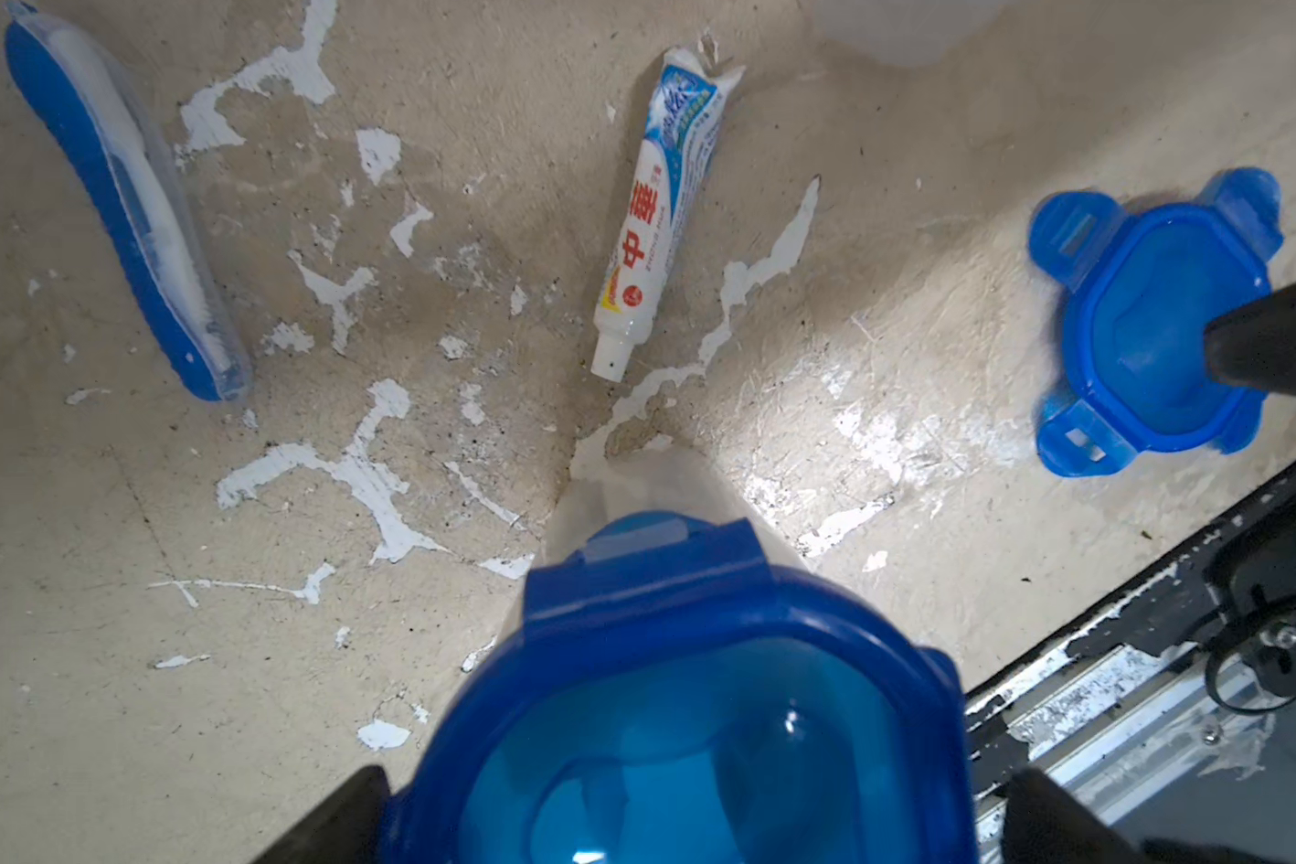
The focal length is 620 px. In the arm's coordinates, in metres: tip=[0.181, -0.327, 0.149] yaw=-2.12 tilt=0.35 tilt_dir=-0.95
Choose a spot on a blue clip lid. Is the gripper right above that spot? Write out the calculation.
Blue clip lid: at (691, 772)
Going straight down, the gripper lands at: (701, 807)
Error right in the image: about -0.002 m
Error up in the image: about 0.011 m
Image right, in the arm's axes = (cos(yaw), sin(yaw)) = (cos(-2.12), sin(-2.12)) = (-0.522, -0.853)
Image up, in the arm's axes = (-sin(yaw), cos(yaw)) = (0.853, -0.522)
Move = error right * image right + error up * image up = -0.002 * (-0.522, -0.853) + 0.011 * (0.853, -0.522) = (0.010, -0.004) m
New position = tip + move = (0.181, -0.327) + (0.010, -0.004) = (0.191, -0.331) m
Distance to move = sqrt(0.010^2 + (-0.004)^2) = 0.011 m
Lined up (within 0.02 m)? 0.011 < 0.02, so yes
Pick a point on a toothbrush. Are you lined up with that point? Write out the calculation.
Toothbrush: at (123, 200)
Going straight down, the gripper lands at: (701, 807)
Error right in the image: about -0.149 m
Error up in the image: about 0.107 m
Image right, in the arm's axes = (cos(yaw), sin(yaw)) = (cos(-2.12), sin(-2.12)) = (-0.522, -0.853)
Image up, in the arm's axes = (-sin(yaw), cos(yaw)) = (0.853, -0.522)
Move = error right * image right + error up * image up = -0.149 * (-0.522, -0.853) + 0.107 * (0.853, -0.522) = (0.169, 0.071) m
New position = tip + move = (0.181, -0.327) + (0.169, 0.071) = (0.350, -0.256) m
Distance to move = sqrt(0.169^2 + 0.071^2) = 0.183 m
Lined up (within 0.02 m)? 0.183 >= 0.02, so no
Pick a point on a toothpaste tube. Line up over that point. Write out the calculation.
Toothpaste tube: at (657, 220)
Going straight down, the gripper lands at: (701, 807)
Error right in the image: about 0.004 m
Error up in the image: about 0.104 m
Image right, in the arm's axes = (cos(yaw), sin(yaw)) = (cos(-2.12), sin(-2.12)) = (-0.522, -0.853)
Image up, in the arm's axes = (-sin(yaw), cos(yaw)) = (0.853, -0.522)
Move = error right * image right + error up * image up = 0.004 * (-0.522, -0.853) + 0.104 * (0.853, -0.522) = (0.087, -0.058) m
New position = tip + move = (0.181, -0.327) + (0.087, -0.058) = (0.268, -0.385) m
Distance to move = sqrt(0.087^2 + (-0.058)^2) = 0.105 m
Lined up before moving (within 0.02 m)? 0.105 >= 0.02, so no
